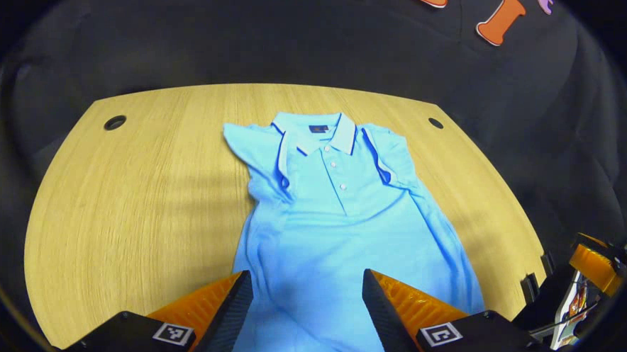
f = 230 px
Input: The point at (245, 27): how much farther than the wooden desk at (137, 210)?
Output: 11.6 cm
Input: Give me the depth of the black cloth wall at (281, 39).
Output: 40.5 cm
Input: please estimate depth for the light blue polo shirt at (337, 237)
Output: 28.3 cm
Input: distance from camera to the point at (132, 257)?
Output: 19.6 cm
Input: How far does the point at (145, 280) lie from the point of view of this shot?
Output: 18.4 cm
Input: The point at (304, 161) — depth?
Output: 36.7 cm
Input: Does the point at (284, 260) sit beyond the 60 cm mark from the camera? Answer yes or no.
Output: No
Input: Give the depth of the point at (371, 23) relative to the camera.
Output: 38.7 cm
